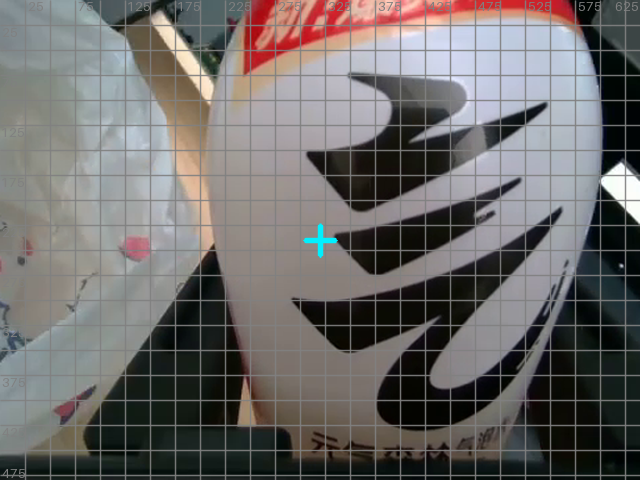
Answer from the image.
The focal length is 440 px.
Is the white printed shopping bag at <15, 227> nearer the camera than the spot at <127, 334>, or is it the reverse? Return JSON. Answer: {"estimate": "spot at <127, 334>"}
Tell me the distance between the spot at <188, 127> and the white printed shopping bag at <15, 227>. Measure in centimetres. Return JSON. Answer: {"estimate_cm": 35.1}
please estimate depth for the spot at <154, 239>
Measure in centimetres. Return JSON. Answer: {"estimate_cm": 30.1}
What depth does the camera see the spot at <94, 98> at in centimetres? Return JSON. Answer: {"estimate_cm": 30.9}
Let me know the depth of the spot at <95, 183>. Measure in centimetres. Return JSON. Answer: {"estimate_cm": 31.6}
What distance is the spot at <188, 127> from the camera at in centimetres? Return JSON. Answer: {"estimate_cm": 62.6}
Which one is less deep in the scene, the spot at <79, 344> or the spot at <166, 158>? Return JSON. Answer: {"estimate": "spot at <79, 344>"}
